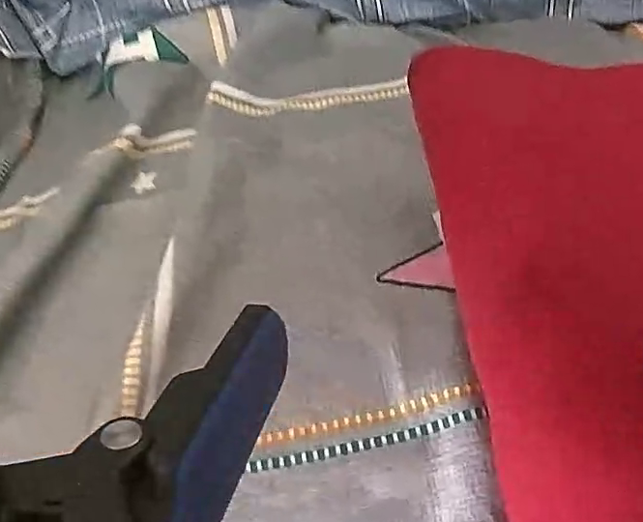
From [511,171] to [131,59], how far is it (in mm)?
293

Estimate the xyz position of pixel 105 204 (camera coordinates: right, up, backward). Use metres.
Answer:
(-0.115, 0.025, -0.303)

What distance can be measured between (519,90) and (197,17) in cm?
26.0

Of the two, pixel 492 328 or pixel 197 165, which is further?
pixel 197 165

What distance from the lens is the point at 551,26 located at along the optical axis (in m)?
0.383

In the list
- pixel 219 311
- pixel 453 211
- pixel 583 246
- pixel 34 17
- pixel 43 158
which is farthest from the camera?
pixel 34 17

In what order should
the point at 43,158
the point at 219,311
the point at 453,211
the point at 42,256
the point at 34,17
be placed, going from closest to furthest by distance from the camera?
the point at 453,211
the point at 219,311
the point at 42,256
the point at 43,158
the point at 34,17

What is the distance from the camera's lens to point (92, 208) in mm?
295

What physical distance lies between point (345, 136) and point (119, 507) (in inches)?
10.21

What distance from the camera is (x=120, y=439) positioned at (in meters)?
0.082

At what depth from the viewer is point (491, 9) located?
15.63 inches

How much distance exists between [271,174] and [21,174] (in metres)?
0.183

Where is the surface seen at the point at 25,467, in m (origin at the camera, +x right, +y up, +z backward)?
(-0.047, -0.033, -0.080)

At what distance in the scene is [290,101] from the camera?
1.092ft

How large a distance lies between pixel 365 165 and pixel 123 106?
0.539 feet

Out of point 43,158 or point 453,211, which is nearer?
point 453,211

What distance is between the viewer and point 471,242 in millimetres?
173

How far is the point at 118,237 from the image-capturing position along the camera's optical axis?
0.936 feet

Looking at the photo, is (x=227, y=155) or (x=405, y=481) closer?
(x=405, y=481)

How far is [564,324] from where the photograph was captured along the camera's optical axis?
0.142m

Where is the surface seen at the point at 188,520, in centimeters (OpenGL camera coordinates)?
(-2.0, -3.5, -7.5)

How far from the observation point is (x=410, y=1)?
39.9cm

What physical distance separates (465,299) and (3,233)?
267 mm
